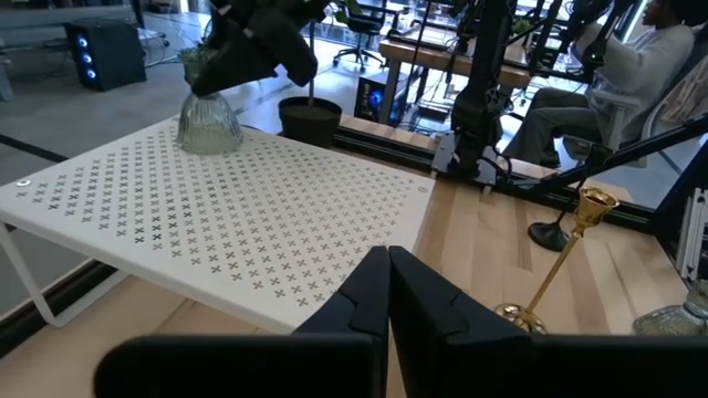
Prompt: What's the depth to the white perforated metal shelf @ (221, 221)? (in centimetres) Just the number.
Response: 28.6

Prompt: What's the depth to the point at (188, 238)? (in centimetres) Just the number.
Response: 26.5

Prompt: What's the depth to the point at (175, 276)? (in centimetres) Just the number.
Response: 23.3

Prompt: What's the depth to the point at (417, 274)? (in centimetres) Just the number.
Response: 8.4

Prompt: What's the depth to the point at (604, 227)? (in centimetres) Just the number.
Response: 66.9

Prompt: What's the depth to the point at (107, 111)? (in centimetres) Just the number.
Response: 281.7

